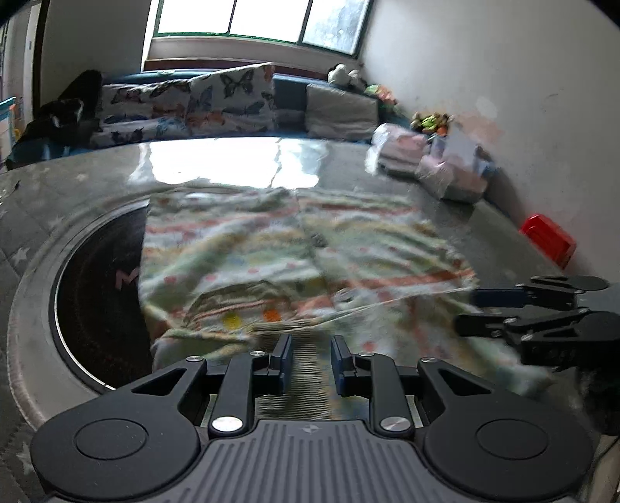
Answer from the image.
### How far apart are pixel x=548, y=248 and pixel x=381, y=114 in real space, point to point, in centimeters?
It's about 165.0 centimeters.

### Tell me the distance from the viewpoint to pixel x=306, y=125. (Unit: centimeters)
Somewhere near 183.5 centimeters.

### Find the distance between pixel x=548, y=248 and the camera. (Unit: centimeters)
Looks like 105.0 centimeters.

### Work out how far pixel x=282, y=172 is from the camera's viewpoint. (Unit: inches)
About 15.6 inches.

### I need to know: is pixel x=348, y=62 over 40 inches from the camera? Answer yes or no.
Yes.

